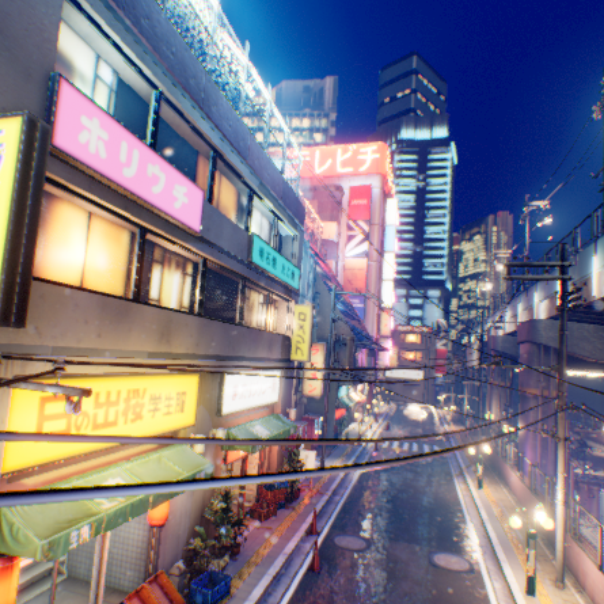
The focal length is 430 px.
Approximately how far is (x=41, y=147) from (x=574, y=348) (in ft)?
93.1

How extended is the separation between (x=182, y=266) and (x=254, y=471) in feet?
32.5

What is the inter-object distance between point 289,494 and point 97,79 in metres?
15.8

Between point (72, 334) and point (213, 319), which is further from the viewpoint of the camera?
point (213, 319)

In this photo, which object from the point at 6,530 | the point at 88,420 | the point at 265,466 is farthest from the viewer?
the point at 265,466

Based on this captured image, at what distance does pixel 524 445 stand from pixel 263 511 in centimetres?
1878

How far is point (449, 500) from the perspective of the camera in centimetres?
2046

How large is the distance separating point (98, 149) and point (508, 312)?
36.9m

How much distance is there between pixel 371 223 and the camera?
53.4 m

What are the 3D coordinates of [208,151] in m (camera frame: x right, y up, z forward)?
(-2.62, 4.14, 12.02)

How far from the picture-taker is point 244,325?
15627 millimetres

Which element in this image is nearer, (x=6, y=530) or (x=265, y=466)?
(x=6, y=530)

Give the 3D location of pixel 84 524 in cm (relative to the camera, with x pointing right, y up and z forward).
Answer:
(-328, -336, 631)

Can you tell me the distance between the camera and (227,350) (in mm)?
12694

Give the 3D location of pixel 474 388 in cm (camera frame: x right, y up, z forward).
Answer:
(2348, -1202, 6031)

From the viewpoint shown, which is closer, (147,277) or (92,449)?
(92,449)

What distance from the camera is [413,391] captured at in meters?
73.5

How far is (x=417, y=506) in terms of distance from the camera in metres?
19.0

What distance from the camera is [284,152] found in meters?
17.5

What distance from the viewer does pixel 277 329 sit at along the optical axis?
19130mm

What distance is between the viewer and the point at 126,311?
823 cm

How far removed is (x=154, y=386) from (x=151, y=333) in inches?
49.1

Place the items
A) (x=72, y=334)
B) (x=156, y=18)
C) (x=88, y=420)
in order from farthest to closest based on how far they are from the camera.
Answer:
(x=156, y=18) > (x=88, y=420) > (x=72, y=334)
